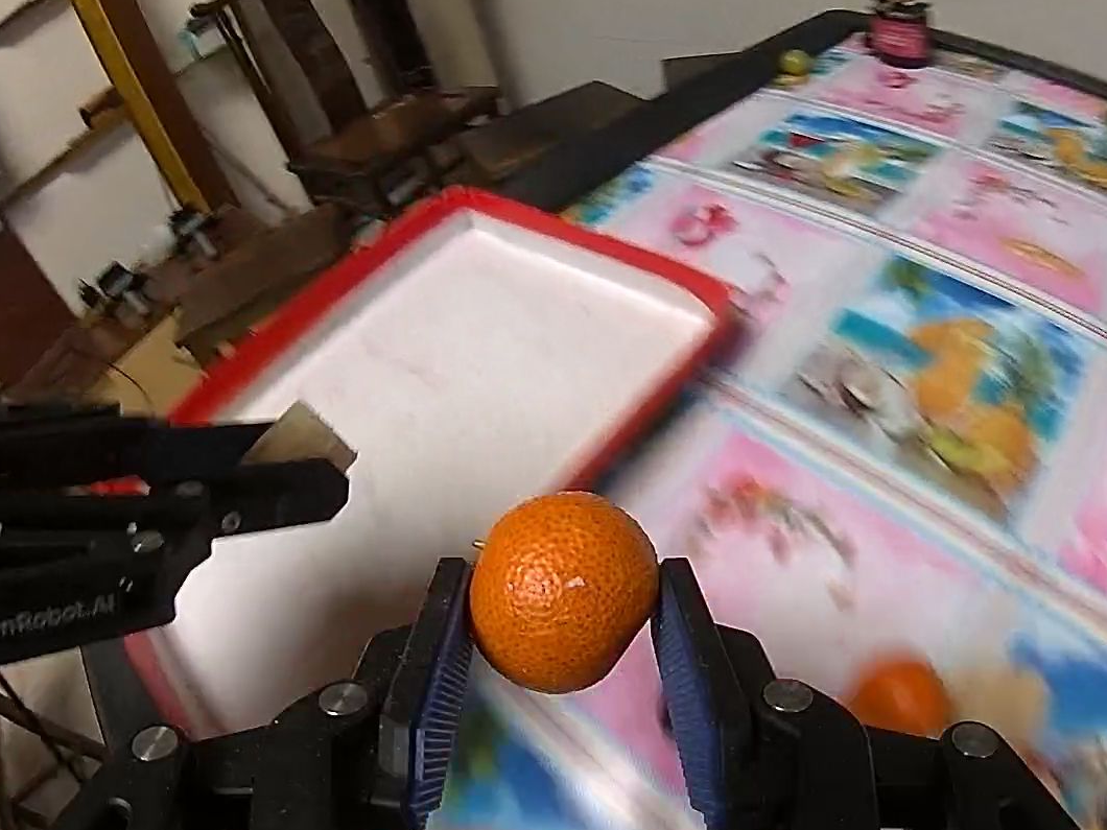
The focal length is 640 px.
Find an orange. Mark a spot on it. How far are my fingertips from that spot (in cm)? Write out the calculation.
Where the fingertips would meet: pixel (565, 588), depth: about 12.9 cm
Orange: pixel (568, 571), depth: about 10.2 cm
Forward = object depth - fingertip depth = 10.2 - 12.9 = -2.7 cm
Right of the fingertips: about 0.0 cm
Down from the fingertips: about -1.0 cm
Straight-line distance = sqrt(forward^2 + right^2 + down^2) = sqrt((-2.7)^2 + 0.0^2 + (-1.0)^2) = 2.9 cm
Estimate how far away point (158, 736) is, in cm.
6.5
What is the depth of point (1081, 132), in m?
0.364
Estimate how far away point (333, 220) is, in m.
1.177
